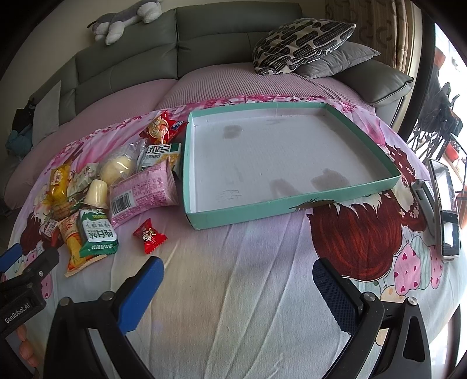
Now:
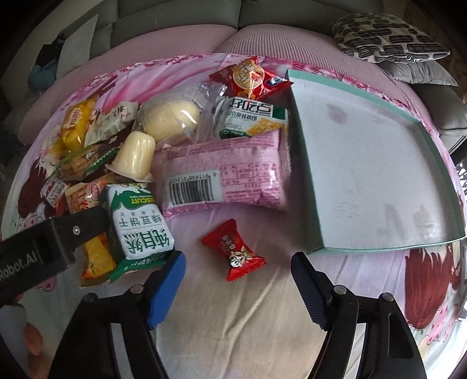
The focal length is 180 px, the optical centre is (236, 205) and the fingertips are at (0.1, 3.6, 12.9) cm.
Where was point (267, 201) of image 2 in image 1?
[159, 200]
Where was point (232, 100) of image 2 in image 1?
[147, 148]
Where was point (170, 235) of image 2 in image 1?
[114, 232]
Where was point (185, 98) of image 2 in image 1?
[119, 154]
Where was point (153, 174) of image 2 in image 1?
[107, 204]
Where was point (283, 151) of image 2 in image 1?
[169, 171]
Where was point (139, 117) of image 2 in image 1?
[97, 171]
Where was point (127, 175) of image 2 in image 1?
[91, 204]
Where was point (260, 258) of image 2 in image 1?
[162, 235]
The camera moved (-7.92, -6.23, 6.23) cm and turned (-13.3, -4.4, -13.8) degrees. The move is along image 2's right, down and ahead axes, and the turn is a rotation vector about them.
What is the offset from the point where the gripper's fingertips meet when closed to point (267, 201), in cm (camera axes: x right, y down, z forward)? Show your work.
Match in image 1: (159, 200)
Lens distortion: too large to triangulate
Depth by eye ≈ 11.6 cm
Right of the camera = (x - centre x) * depth / focal length = (267 - 236) * 11.6 / 180 = 2.0 cm
Down from the camera = (y - centre y) * depth / focal length = (201 - 205) * 11.6 / 180 = -0.3 cm
From the fingertips = (right, down, depth) - fingertips = (2.0, -0.3, 11.6) - (0.1, 3.6, 12.9) = (1.9, -3.9, -1.3) cm
Would the fingertips close on that exact spot? no
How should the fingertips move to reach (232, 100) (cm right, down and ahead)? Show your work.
Match in image 1: (147, 148)
Lens distortion: too large to triangulate
Depth by eye ≈ 14.7 cm
Right of the camera ≈ -0.4 cm
Down from the camera ≈ -9.8 cm
From the fingertips = (right, down, depth) - fingertips = (-0.4, -9.8, 14.7) - (0.1, 3.6, 12.9) = (-0.5, -13.4, 1.8) cm
Would the fingertips close on that exact spot? no
